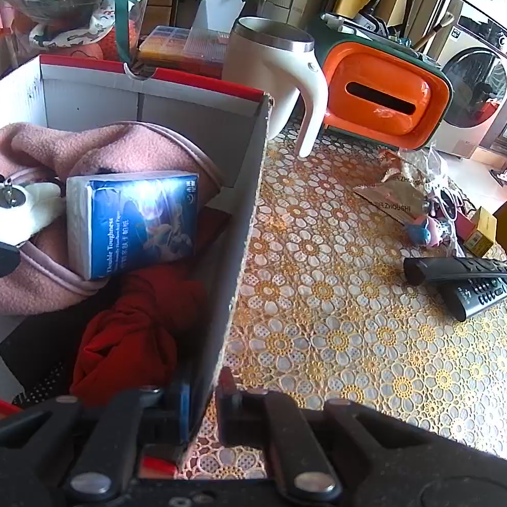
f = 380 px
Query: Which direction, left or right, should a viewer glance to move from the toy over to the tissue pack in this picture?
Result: right
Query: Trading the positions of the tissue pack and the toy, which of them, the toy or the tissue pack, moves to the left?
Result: the tissue pack
